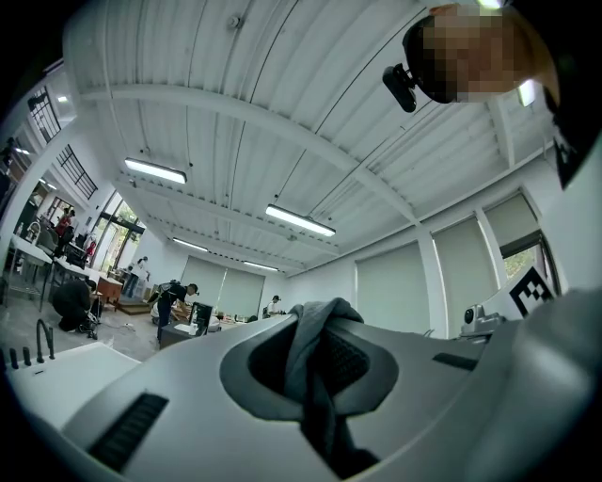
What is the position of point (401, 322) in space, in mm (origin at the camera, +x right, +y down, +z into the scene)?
(1692, 1394, 1976)

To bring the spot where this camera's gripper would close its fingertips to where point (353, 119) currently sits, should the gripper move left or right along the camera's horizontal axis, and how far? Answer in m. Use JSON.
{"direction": "right", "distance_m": 0.482}

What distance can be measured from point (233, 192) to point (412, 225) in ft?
10.610

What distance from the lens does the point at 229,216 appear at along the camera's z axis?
2556 millimetres

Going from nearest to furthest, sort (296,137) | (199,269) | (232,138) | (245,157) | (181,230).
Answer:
(296,137), (232,138), (245,157), (181,230), (199,269)

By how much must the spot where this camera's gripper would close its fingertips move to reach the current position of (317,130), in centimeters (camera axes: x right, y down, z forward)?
(14.1, -122.5, 115.3)

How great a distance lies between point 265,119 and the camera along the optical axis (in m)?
1.032

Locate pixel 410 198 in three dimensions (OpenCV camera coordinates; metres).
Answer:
(1.648, -0.673, 1.830)

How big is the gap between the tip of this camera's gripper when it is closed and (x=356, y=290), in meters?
3.338

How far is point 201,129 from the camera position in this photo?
3.969 ft

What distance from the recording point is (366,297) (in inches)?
109.18

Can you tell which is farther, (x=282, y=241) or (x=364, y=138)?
(x=282, y=241)

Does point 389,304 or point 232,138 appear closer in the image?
point 232,138

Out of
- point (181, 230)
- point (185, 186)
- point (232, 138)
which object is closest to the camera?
point (232, 138)

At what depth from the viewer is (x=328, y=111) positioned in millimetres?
1069

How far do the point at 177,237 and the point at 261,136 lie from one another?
4235mm

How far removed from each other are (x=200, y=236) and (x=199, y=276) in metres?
1.587

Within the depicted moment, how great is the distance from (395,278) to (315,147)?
8.405 feet

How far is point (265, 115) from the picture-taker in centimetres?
104.4

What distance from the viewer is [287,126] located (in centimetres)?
112.2

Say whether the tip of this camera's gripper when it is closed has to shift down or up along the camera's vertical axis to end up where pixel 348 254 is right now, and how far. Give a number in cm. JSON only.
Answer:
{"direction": "down", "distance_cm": 27.6}

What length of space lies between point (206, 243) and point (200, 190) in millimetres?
2215

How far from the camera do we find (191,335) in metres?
1.267

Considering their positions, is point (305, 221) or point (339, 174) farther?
point (305, 221)

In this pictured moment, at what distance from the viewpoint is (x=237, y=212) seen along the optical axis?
2642mm

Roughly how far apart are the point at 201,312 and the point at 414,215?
427.2 cm

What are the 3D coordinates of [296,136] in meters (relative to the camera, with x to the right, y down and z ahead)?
(-0.061, -1.000, 1.159)
